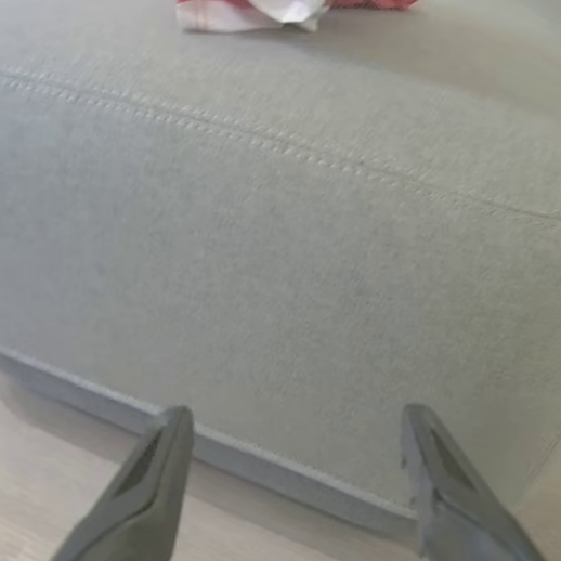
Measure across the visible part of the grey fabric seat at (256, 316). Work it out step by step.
True size ≈ 32.0 cm
Edge pixels: (255, 34), (258, 482)
Size in pixels = √((258 − 255)² + (482 − 34)²) = 448 px
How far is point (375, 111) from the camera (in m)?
0.286
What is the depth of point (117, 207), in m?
0.316
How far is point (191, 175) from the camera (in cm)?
29.4
